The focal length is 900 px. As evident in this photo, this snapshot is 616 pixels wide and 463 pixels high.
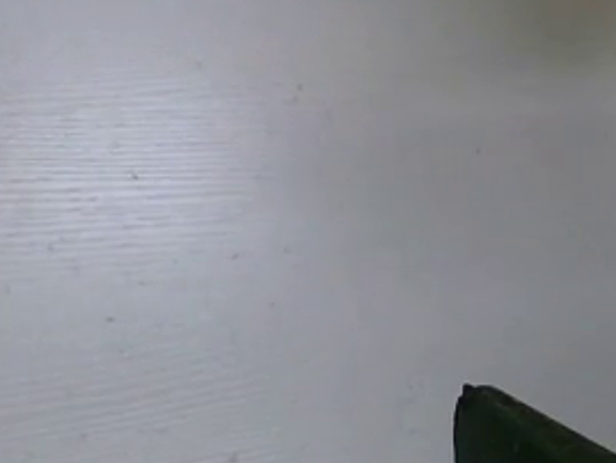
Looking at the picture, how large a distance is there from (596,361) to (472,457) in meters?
0.362

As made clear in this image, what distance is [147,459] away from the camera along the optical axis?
36.9 cm

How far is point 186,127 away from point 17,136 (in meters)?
0.076

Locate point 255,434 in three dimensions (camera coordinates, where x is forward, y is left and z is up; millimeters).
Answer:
(392, 24, -90)

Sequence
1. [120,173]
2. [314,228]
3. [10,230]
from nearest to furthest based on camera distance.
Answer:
[10,230]
[120,173]
[314,228]

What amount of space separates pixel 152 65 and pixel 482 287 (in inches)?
7.65

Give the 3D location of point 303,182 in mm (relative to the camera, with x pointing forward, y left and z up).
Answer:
(426, 3, 22)

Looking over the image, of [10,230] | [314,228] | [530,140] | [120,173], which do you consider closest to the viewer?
[10,230]

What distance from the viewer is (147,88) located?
1.315ft

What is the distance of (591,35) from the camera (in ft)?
1.705

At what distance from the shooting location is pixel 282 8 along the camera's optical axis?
0.438m

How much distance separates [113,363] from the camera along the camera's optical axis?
0.371m

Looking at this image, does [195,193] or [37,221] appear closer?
[37,221]

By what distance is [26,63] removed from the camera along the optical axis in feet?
1.245

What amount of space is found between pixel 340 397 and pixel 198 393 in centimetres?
6.9

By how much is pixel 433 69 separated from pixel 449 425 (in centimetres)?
17.8

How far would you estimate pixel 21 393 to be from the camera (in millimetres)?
352

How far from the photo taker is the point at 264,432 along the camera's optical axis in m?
0.393

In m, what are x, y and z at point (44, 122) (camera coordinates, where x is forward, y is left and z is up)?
(0.378, 0.113, 0.046)

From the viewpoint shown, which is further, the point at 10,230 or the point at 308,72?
the point at 308,72

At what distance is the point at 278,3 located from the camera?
17.23 inches

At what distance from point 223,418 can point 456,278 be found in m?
0.140

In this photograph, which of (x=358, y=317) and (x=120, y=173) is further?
(x=358, y=317)
